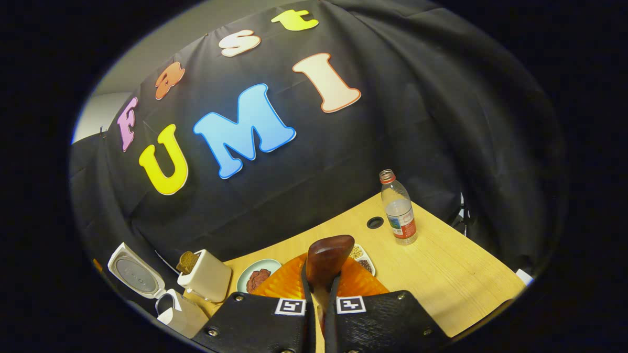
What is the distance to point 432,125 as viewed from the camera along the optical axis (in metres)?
0.492

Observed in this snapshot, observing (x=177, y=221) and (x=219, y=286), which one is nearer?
(x=219, y=286)

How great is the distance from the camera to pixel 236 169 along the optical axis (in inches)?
23.09

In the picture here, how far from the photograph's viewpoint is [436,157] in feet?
1.715

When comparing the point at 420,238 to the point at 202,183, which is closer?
the point at 420,238

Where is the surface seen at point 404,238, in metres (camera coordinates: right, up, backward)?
(0.198, -0.151, -0.306)

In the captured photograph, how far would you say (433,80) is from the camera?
0.378 meters

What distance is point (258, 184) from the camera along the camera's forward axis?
23.75 inches

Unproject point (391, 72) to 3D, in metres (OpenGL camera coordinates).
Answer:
(0.294, 0.460, -0.478)

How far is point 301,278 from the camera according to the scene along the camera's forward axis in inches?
3.45

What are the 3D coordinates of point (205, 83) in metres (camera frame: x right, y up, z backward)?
(-0.465, 0.457, -0.498)

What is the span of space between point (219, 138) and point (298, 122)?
0.305 metres

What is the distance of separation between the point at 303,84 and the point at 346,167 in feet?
1.291

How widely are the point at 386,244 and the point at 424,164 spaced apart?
403mm

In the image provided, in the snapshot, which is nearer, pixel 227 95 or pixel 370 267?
pixel 370 267

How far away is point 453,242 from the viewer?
24.3 centimetres

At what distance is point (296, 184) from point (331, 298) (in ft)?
1.813

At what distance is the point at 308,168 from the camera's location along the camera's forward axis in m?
0.601

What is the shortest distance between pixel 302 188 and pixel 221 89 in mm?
567

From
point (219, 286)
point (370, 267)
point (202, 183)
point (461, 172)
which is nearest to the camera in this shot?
point (370, 267)

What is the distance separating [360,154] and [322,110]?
22.8 cm

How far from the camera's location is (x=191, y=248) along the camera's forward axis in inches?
24.80

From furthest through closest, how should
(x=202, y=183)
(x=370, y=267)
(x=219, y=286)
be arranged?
1. (x=202, y=183)
2. (x=219, y=286)
3. (x=370, y=267)
